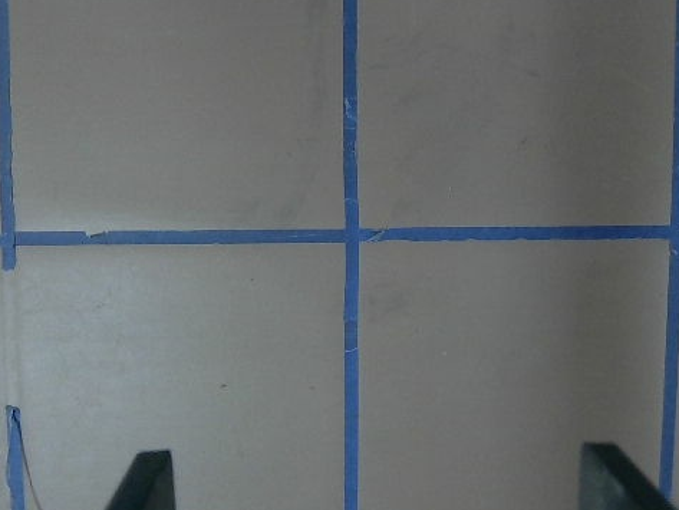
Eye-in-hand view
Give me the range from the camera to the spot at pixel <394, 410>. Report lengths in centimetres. 50.2 centimetres from the camera.
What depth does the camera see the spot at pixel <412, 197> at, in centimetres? The depth is 48.2 centimetres.
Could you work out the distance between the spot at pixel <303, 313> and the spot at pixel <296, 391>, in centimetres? Just about 5.8 centimetres.
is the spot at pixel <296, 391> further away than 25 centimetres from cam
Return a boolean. true
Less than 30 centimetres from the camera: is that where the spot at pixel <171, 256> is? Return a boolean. false
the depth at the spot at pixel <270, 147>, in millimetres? Estimated at 472 millimetres.
